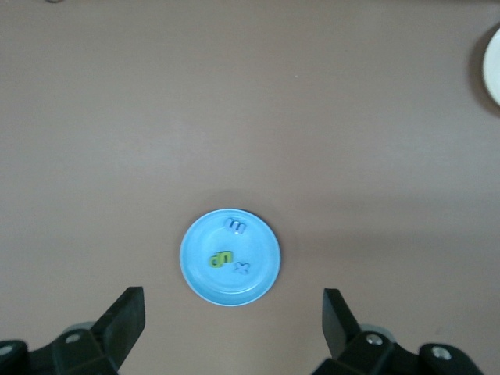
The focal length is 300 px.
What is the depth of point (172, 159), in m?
0.62
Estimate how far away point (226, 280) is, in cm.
62.8
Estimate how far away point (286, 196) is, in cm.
61.7
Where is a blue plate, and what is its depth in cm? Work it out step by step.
Location: (201, 238)
Edge pixels: (180, 257), (280, 257)
Size in the image = 280 - 180 = 100 px
True size ~ 20.2 cm
Depth = focal length * true size / size in the image = 300 * 20.2 / 100 = 60.6 cm
